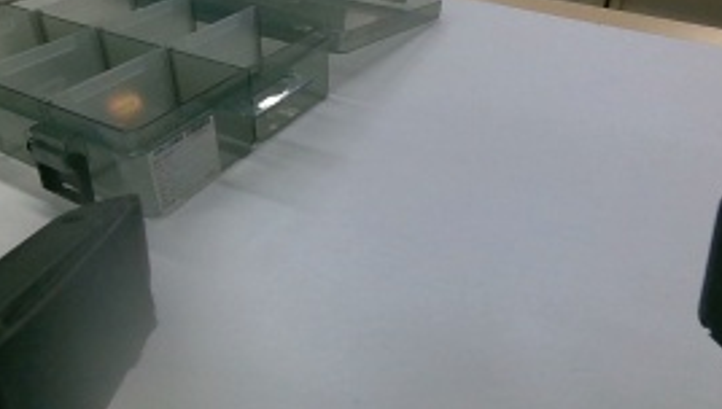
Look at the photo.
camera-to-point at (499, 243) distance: 219 millimeters
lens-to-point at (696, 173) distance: 254 millimeters
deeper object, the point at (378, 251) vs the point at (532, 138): The point at (532, 138)
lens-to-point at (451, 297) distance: 198 millimeters
